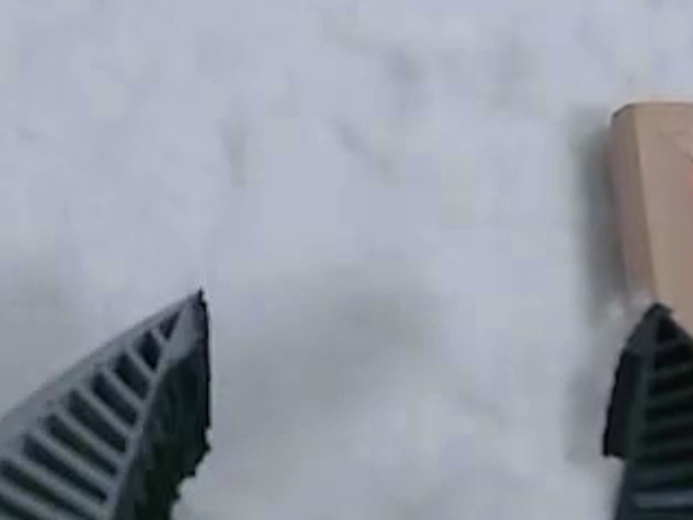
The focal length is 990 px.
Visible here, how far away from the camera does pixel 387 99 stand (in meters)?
0.147

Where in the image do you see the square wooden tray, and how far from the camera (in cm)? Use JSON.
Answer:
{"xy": [650, 207], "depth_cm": 14.5}

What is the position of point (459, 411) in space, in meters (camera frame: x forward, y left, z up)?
(0.144, -0.015, -0.021)

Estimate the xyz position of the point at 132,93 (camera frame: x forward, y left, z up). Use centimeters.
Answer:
(14.0, 3.1, 2.4)

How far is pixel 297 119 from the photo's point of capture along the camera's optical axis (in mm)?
144

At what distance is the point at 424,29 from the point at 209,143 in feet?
0.122

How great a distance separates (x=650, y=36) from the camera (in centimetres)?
15.6

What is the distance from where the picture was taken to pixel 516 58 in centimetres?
15.2

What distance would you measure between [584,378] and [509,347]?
11mm

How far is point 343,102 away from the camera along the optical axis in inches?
5.75

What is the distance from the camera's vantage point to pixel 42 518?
0.095m

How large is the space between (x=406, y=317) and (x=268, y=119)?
3.4cm

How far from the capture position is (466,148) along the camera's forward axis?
0.149 meters

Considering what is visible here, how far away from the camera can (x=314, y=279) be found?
0.142 m

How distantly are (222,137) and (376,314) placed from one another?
0.109ft
